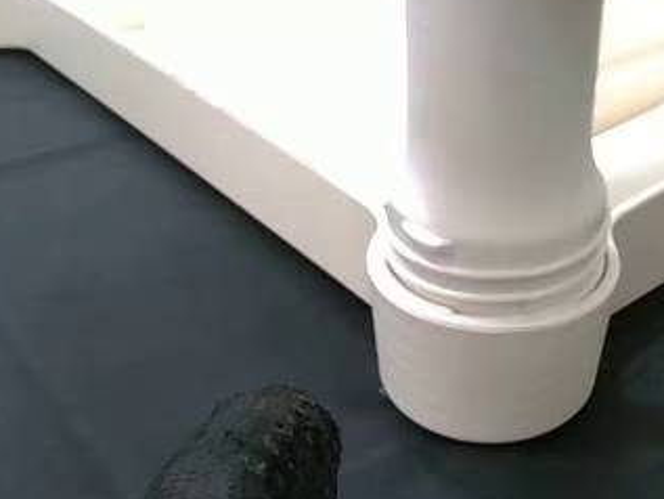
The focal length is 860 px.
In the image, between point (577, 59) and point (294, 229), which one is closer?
point (577, 59)

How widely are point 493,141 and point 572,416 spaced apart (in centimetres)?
7.8

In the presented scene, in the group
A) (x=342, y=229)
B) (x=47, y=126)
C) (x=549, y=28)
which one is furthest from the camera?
(x=47, y=126)

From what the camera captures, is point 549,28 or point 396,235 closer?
point 549,28

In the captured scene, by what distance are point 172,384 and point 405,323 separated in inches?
2.76

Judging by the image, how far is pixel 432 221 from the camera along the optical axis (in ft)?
0.52

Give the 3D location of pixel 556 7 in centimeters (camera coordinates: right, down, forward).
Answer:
(3.6, -3.8, 13.3)

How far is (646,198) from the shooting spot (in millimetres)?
201

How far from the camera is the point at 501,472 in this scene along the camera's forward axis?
178 mm

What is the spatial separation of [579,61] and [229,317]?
0.13 meters

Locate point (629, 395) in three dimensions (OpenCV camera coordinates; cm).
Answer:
(7.3, 3.5, 19.6)

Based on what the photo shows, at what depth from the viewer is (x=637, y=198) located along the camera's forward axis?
0.659 ft

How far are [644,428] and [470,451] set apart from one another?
0.137 ft

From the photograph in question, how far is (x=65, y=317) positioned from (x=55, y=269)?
2.4cm

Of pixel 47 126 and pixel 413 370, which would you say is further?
pixel 47 126

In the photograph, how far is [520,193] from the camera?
0.15 meters

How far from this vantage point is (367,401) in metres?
0.20

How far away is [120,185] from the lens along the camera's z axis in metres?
0.30

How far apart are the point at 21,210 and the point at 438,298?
0.559ft

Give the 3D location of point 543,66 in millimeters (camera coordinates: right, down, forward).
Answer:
(35, -30, 139)

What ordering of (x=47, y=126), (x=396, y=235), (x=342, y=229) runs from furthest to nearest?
(x=47, y=126)
(x=342, y=229)
(x=396, y=235)

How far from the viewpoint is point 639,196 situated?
0.663 ft

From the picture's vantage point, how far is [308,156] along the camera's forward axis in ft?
0.76
